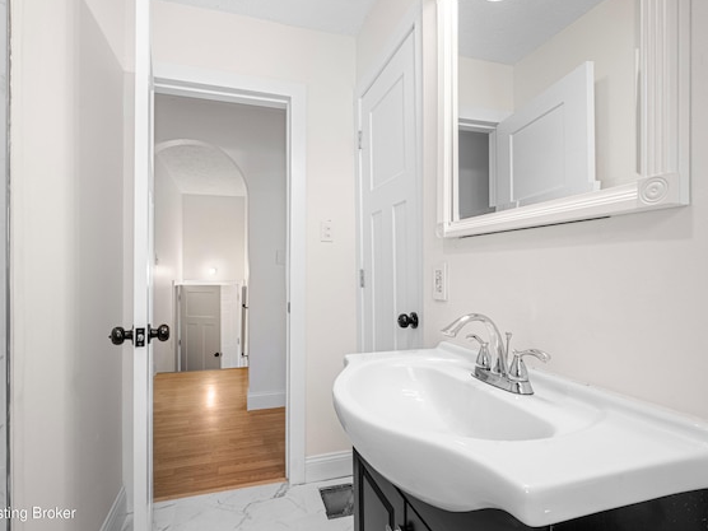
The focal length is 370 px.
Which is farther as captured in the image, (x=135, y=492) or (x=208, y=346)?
(x=208, y=346)

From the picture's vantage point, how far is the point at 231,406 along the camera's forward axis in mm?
2894

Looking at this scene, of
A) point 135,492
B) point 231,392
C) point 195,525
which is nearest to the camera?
point 135,492

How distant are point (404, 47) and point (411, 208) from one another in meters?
0.64

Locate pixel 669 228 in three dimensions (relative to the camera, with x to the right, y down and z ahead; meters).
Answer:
(0.49, -0.06, 0.58)

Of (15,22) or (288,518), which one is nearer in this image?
(15,22)

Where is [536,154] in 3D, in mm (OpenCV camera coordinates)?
(423, -258, 864)

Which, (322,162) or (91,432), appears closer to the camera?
(91,432)

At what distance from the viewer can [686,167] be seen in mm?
558

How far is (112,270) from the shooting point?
1.47 m

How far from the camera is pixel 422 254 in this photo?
133 centimetres

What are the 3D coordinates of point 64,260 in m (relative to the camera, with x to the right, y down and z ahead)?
(-0.89, -0.02, 1.08)

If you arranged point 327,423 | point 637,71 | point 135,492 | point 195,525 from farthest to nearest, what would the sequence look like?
point 327,423, point 195,525, point 135,492, point 637,71

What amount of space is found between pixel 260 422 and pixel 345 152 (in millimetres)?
1942

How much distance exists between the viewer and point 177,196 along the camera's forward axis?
559cm

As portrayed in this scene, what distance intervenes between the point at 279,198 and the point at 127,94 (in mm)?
1450

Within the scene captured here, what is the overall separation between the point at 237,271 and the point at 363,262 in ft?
15.7

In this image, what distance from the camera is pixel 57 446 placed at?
1034 mm

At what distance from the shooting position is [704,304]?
540mm

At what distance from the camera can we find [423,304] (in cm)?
132

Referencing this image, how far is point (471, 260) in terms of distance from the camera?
3.44 ft

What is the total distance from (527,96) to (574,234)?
1.24ft

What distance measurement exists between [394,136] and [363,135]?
37 cm
